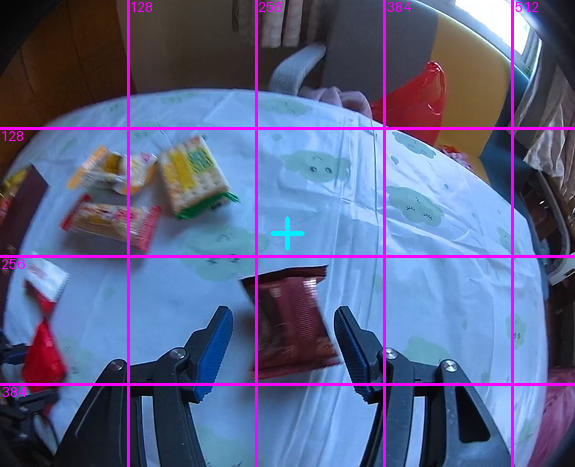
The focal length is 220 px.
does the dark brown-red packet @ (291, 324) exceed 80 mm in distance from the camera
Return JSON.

{"value": true}

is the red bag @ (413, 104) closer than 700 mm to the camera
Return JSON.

{"value": true}

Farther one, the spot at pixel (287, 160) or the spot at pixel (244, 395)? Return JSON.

{"value": "spot at pixel (287, 160)"}

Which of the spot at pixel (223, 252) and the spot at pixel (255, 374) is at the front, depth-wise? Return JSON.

{"value": "spot at pixel (255, 374)"}

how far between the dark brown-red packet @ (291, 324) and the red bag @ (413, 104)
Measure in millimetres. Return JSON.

{"value_mm": 522}

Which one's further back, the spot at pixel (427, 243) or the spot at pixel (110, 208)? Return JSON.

{"value": "spot at pixel (427, 243)"}

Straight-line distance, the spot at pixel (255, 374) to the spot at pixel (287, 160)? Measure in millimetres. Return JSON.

{"value_mm": 180}

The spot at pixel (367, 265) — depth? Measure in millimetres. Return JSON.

{"value_mm": 156}

